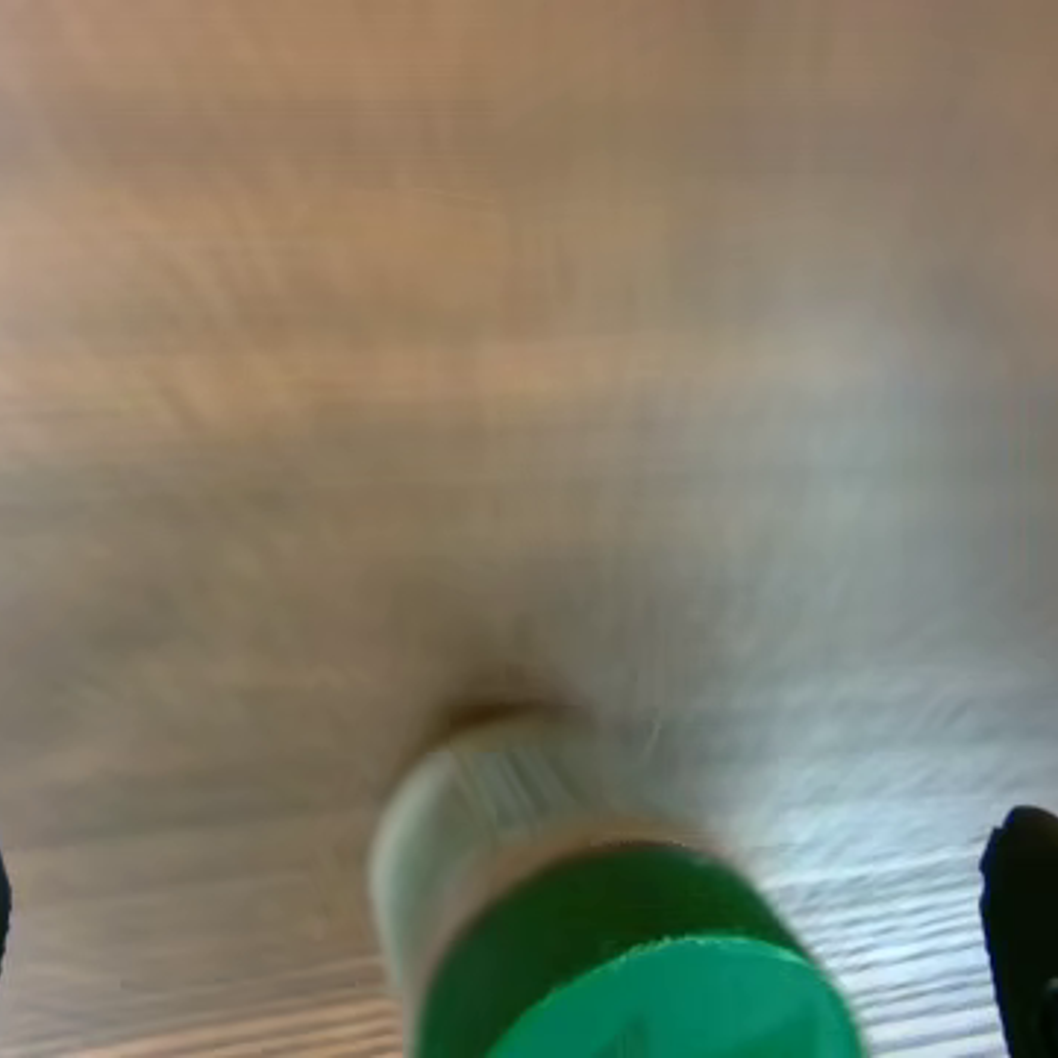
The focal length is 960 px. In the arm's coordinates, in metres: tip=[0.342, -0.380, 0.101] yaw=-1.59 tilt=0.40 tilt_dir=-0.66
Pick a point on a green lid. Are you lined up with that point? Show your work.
Green lid: pixel (630, 956)
Where the gripper would land: (368, 621)
Error right in the image ≈ 0.026 m
Error up in the image ≈ -0.029 m
Image right, in the arm's axes = (cos(yaw), sin(yaw)) = (cos(-1.59), sin(-1.59)) = (-0.019, -1.000)
Image up, in the arm's axes = (-sin(yaw), cos(yaw)) = (1.000, -0.019)
Move = error right · image right + error up · image up = 0.026 · (-0.019, -1.000) + (-0.029) · (1.000, -0.019) = (-0.029, -0.025) m
Target = tip + move = (0.342, -0.380) + (-0.029, -0.025) = (0.313, -0.405) m
Length of the move = √((-0.029)² + (-0.025)²) = 0.038 m
Lined up (within 0.02 m)? 0.038 ≥ 0.02, so no
